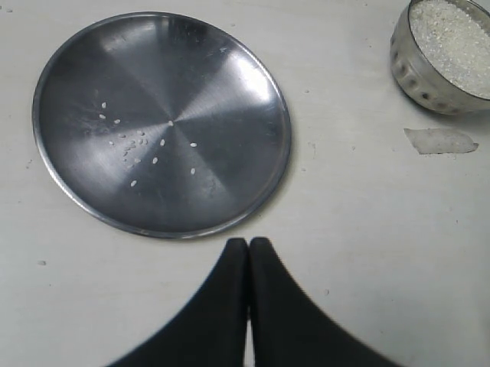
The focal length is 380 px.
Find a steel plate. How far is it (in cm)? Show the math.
Pixel: (162, 124)
Edge pixels: (34, 125), (290, 125)
Span in the image = 290 − 34 = 256 px
Actual span ≈ 19.8 cm
Distance from the camera = focal length × actual span / span in the image = 380 × 19.8 / 256 = 29.4 cm
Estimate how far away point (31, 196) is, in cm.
25.9
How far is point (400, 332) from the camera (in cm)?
29.6
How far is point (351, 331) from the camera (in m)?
0.28
